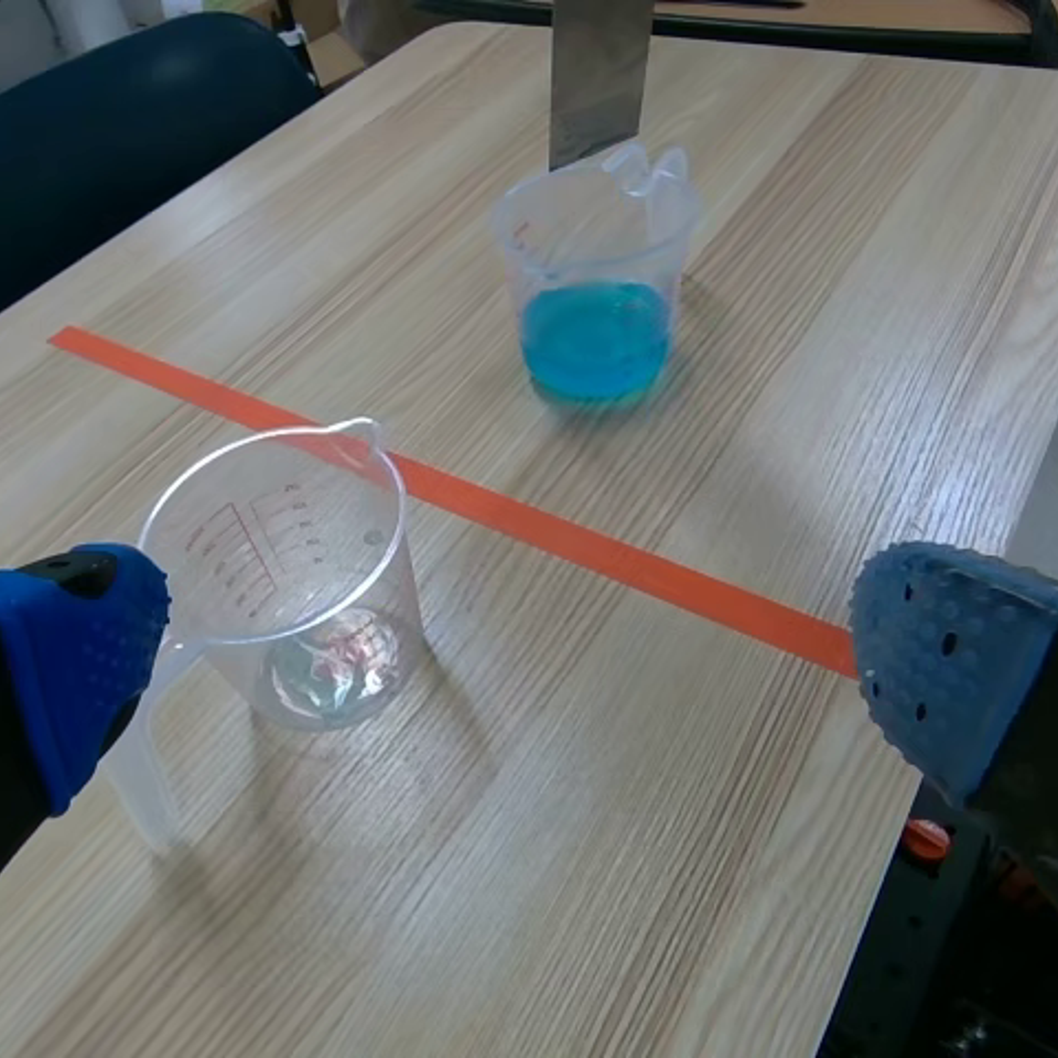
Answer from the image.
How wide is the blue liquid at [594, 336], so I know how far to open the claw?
I'd put it at 7.0 cm.
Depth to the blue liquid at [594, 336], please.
Its depth is about 40.0 cm.
